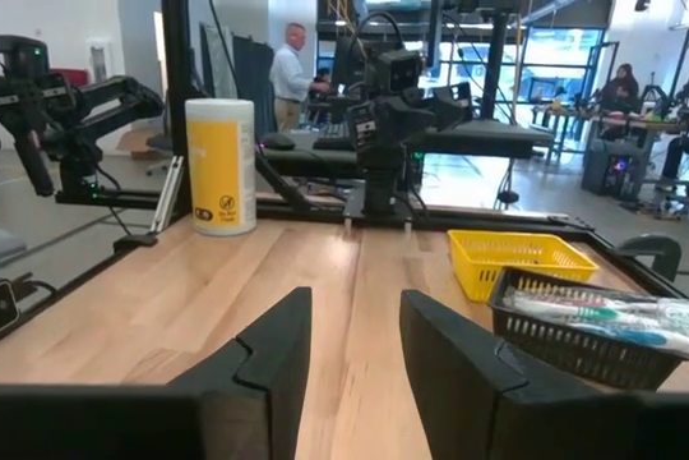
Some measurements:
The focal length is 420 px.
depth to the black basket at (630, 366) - 34.3 centimetres.
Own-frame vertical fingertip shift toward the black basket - Down.
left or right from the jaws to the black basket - Right.
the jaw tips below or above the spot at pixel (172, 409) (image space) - Above.
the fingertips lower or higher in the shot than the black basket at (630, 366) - Higher.
